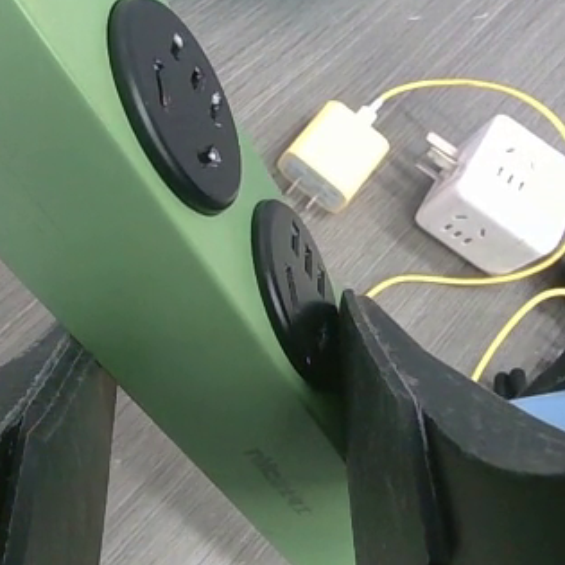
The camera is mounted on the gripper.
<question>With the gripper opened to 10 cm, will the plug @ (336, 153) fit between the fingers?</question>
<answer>Yes.</answer>
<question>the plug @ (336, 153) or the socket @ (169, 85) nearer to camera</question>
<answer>The socket.</answer>
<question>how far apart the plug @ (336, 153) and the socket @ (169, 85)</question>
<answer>10.5 in.</answer>
